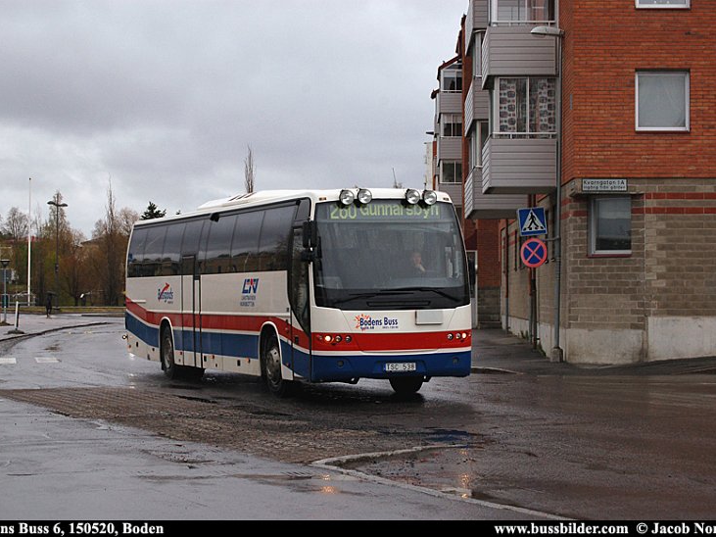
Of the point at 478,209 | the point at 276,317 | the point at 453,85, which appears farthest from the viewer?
the point at 453,85

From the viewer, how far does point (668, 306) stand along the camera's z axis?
1001 inches

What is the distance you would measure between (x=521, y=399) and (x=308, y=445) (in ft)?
20.0

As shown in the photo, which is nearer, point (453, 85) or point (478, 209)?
point (478, 209)

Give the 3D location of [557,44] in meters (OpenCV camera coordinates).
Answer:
(4.73, -5.30, 27.87)

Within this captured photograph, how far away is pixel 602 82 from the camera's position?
2586 centimetres

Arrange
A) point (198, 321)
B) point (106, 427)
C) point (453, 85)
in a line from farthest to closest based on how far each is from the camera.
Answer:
point (453, 85)
point (198, 321)
point (106, 427)

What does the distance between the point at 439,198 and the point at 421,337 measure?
7.22 ft

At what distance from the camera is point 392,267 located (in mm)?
17047

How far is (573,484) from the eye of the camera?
9195 millimetres

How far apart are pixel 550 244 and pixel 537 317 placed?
11.1 feet

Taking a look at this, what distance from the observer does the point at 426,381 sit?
18968mm

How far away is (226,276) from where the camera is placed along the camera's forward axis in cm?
2059

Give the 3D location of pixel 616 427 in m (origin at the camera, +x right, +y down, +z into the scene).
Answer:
(2.90, 1.79, 13.22)

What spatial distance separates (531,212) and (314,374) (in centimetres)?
1075

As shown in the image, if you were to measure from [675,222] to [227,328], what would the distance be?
10.5 metres

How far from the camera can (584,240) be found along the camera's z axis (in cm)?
2573

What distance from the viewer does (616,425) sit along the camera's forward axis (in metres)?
13.4

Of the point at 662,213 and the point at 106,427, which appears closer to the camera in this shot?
the point at 106,427

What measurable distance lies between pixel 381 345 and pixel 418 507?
28.5 ft

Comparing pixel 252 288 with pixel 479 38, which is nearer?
pixel 252 288

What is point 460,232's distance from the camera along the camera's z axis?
18.1 meters

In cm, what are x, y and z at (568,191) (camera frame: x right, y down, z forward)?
(471, -172, 2633)
